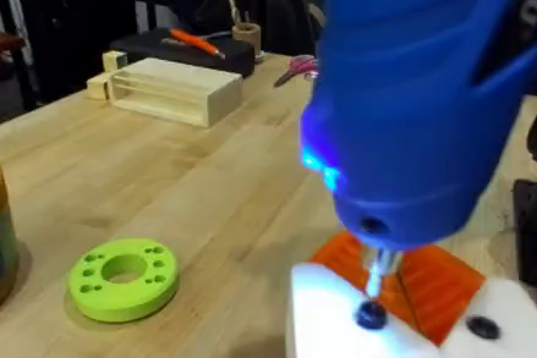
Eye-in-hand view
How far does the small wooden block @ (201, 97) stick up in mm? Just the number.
53
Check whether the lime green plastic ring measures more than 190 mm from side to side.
No
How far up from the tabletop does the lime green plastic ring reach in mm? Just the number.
21
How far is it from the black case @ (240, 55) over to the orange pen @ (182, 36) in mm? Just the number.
122
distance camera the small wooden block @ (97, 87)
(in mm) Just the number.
739
